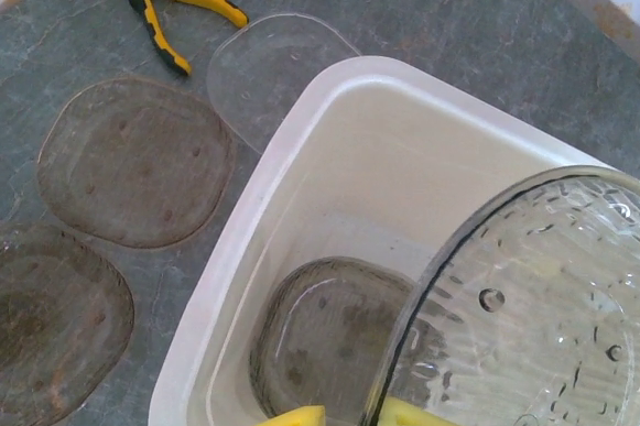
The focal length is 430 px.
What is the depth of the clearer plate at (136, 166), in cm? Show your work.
True size: about 14.8 cm
Edge pixels: (50, 133), (221, 193)
Size in pixels = sqrt((221 - 50)^2 + (193 - 133)^2) = 181 px
Distance = focal length * true size / size in pixels = 430 * 14.8 / 181 = 35.2 cm
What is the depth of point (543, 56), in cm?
48.0
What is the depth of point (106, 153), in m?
0.363
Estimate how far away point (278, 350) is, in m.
0.337
